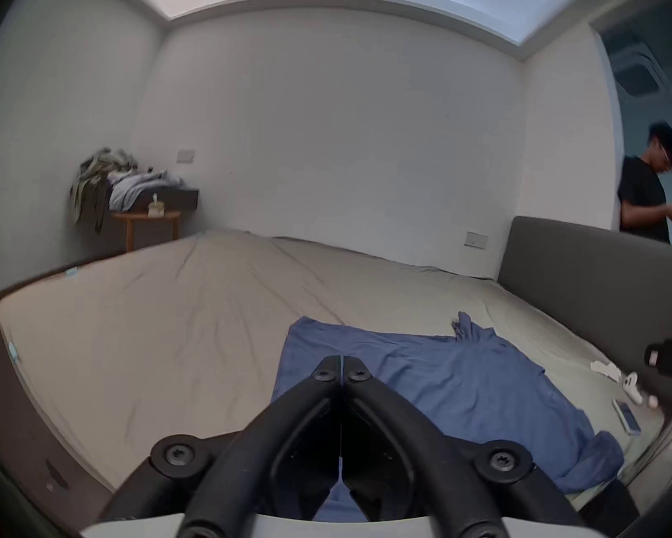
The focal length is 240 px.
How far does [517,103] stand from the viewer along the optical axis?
3.731 feet

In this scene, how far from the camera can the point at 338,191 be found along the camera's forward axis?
4.754ft

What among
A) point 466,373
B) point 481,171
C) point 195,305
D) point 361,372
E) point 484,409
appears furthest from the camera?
point 481,171

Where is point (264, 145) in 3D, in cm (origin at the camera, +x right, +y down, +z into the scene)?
(-48.8, -81.6, 139.8)

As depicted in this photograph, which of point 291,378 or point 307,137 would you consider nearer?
point 291,378

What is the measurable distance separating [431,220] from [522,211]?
0.705 meters

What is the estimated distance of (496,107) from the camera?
1.176m

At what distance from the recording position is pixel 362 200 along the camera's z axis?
145.2 centimetres

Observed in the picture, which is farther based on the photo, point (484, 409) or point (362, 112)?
point (362, 112)

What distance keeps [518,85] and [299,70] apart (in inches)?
66.89

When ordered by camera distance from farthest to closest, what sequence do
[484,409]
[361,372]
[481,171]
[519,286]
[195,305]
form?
[481,171] → [519,286] → [195,305] → [484,409] → [361,372]

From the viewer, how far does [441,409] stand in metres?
0.358

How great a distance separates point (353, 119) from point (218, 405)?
157.0 cm

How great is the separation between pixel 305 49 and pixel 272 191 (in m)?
1.091

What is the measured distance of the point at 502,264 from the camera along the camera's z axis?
141.6cm

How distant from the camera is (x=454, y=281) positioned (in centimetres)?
130.1

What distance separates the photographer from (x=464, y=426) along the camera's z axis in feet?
1.045

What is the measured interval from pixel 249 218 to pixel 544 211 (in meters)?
1.957

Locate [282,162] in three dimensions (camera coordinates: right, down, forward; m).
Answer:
(-0.356, -0.692, 1.422)

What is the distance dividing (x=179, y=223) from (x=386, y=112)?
5.636 feet

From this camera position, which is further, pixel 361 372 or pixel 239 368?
pixel 239 368

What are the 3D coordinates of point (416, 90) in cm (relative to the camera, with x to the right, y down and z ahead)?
(53.5, -118.2, 121.8)

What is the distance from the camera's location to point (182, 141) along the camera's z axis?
140.6 centimetres
